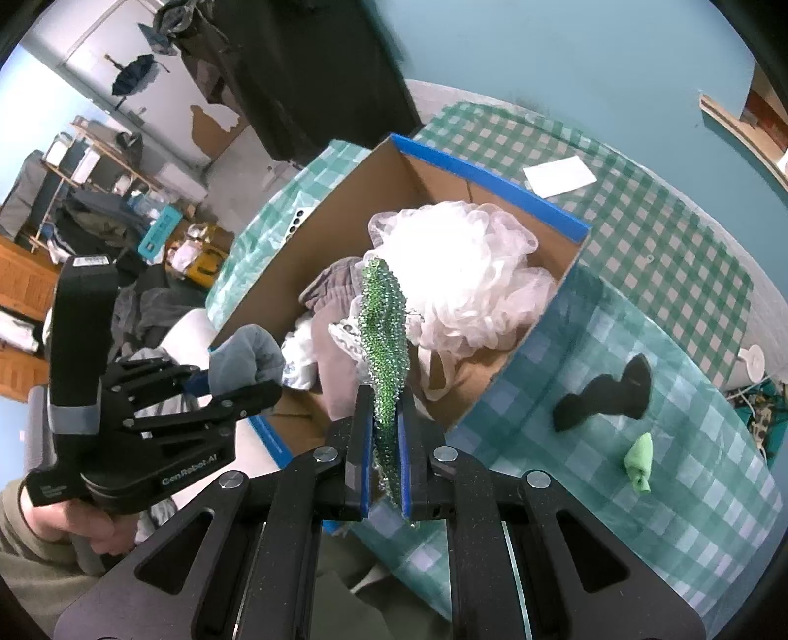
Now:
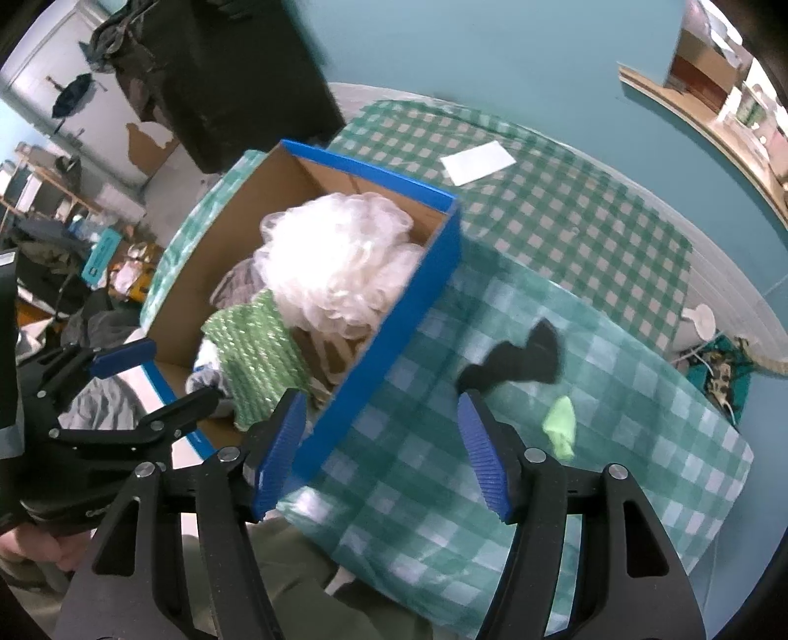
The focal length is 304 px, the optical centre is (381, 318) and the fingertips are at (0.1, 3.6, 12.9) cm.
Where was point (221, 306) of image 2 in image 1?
[312, 305]
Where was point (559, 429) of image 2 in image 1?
[639, 465]
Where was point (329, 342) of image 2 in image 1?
[437, 359]
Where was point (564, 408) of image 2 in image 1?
[645, 444]
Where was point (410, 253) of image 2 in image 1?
[540, 278]
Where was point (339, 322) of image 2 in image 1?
[455, 340]
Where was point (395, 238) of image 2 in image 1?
[521, 259]
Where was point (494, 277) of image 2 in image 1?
[597, 306]
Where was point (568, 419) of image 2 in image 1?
[647, 455]
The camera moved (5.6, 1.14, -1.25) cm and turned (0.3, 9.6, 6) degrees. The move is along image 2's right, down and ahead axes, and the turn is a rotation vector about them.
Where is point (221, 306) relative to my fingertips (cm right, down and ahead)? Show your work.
In image 1: (312, 305)
Lens distortion: too large to triangulate
Estimated depth ≈ 31.8 cm
Right of the camera ≈ -18.5 cm
Down from the camera ≈ -1.4 cm
From the fingertips = (right, down, depth) − fingertips = (-18.5, -1.4, 31.8) − (0.1, 3.6, 12.9) = (-18.6, -5.0, 18.9) cm
Between the fingers? no
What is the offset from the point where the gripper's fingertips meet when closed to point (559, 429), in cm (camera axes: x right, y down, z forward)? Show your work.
In image 1: (639, 465)
Lens distortion: too large to triangulate
Estimated depth ≈ 22.4 cm
Right of the camera ≈ 15.9 cm
Down from the camera ≈ 9.9 cm
From the fingertips = (right, down, depth) − fingertips = (15.9, 9.9, 22.4) − (0.1, 3.6, 12.9) = (15.8, 6.3, 9.5) cm
Between the fingers? no
